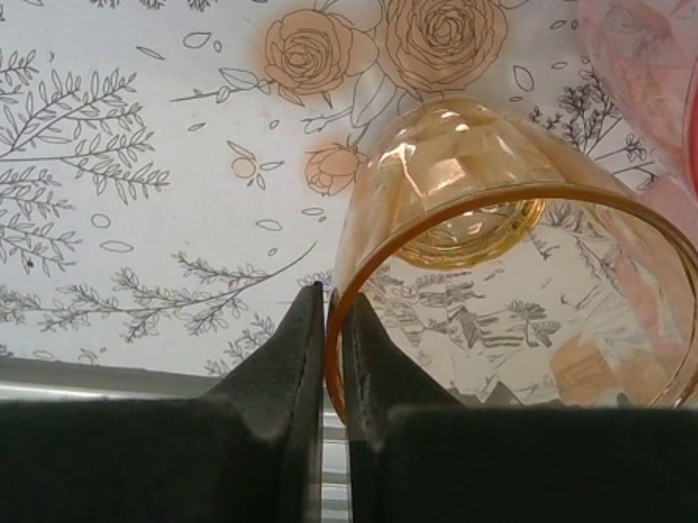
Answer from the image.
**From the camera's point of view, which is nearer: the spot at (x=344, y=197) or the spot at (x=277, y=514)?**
The spot at (x=277, y=514)

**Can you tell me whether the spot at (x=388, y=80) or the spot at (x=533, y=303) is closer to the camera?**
The spot at (x=388, y=80)

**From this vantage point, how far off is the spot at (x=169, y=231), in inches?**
8.6 inches

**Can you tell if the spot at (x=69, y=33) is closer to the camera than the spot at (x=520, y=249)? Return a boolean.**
True

